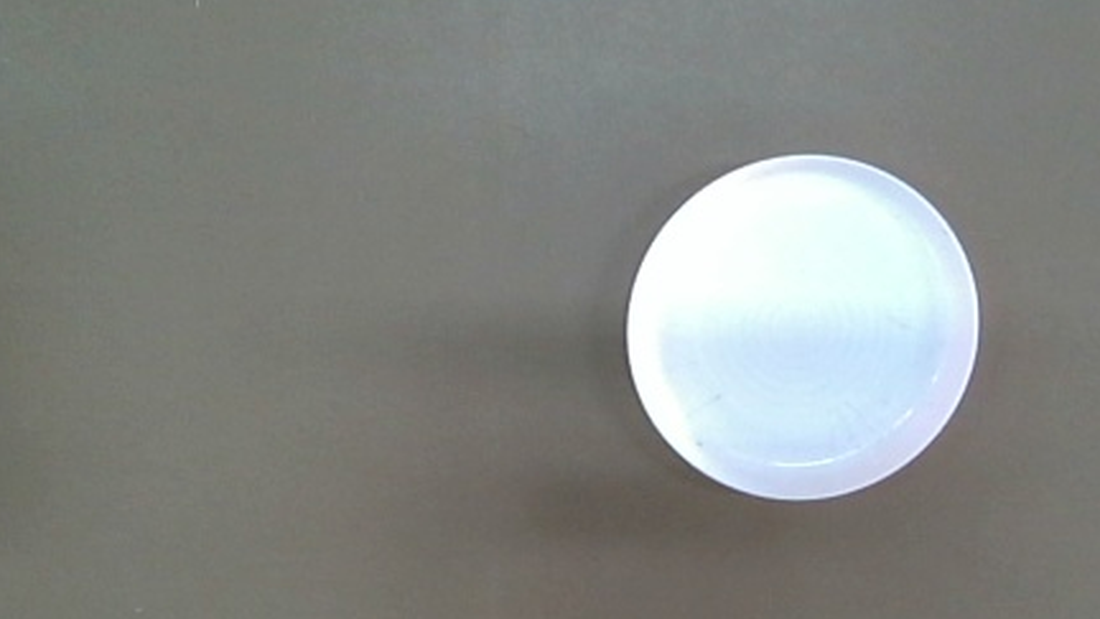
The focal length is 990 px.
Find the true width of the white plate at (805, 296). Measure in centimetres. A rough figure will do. 18 centimetres
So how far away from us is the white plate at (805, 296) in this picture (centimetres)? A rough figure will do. 52 centimetres
